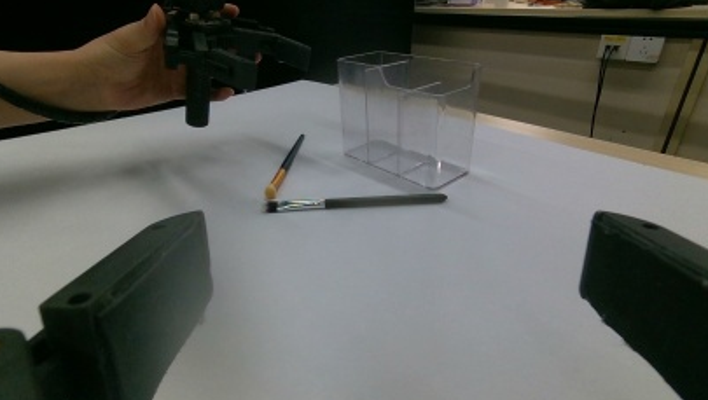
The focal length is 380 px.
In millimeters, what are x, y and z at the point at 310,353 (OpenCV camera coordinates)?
(-22, 77, 191)

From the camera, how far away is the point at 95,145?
1.550ft

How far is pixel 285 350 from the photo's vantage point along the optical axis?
0.194 m

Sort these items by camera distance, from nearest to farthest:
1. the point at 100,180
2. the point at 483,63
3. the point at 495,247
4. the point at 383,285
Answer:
the point at 383,285 < the point at 495,247 < the point at 100,180 < the point at 483,63

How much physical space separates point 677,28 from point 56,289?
46.47 inches

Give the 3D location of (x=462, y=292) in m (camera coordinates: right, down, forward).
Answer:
(0.064, 0.055, 0.223)

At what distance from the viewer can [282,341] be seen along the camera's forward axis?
0.650 ft

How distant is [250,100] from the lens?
2.068 ft

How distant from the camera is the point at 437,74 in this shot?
1.150 ft

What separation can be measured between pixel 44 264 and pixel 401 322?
0.822 ft

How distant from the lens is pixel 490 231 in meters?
0.277

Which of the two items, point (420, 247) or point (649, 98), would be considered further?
point (649, 98)

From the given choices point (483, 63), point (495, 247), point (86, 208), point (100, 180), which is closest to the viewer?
point (495, 247)

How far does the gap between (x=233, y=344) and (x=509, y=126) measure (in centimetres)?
46.9

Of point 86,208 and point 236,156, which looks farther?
point 236,156

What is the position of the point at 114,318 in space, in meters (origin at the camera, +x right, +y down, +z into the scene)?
(-0.034, 0.017, 0.054)

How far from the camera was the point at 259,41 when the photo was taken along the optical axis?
0.389m

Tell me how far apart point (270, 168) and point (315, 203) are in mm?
100

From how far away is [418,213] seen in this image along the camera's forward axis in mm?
303

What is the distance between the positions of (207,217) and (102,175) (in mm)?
171

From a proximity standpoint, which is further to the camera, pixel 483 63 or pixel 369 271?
pixel 483 63

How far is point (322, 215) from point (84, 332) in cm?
25.5

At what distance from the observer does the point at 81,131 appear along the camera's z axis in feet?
1.728
